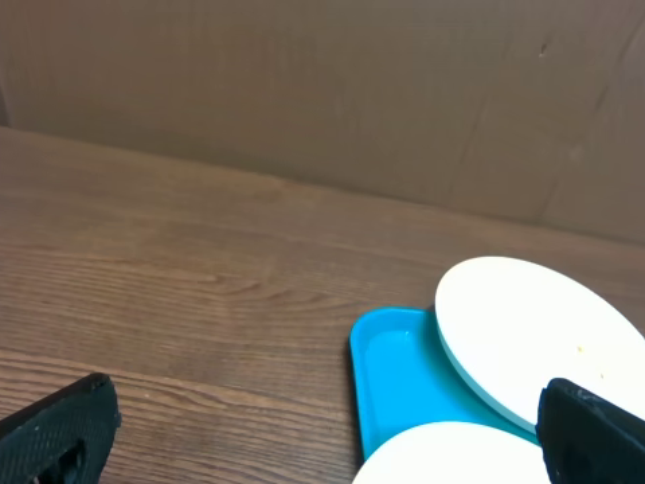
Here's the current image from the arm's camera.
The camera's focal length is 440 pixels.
How far are the tray at [387, 363] and the point at [157, 304] from each other? -> 0.188 metres
What's the depth to the point at [157, 304]? -> 0.350 metres
How far do you reckon the point at [286, 207] is from the point at [429, 113]? -> 0.220 metres
